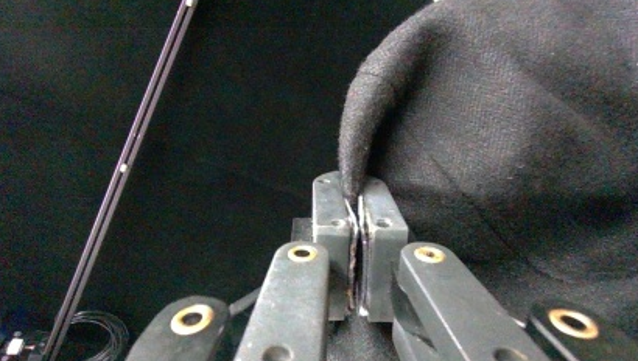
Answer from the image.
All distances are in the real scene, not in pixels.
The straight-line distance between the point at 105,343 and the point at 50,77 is 0.909 meters.
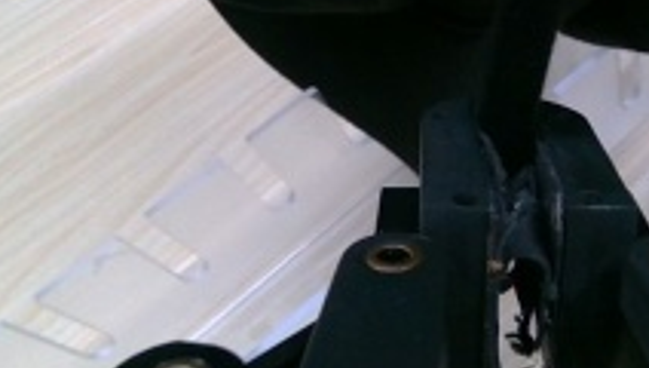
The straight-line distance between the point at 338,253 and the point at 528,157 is 0.170 meters.
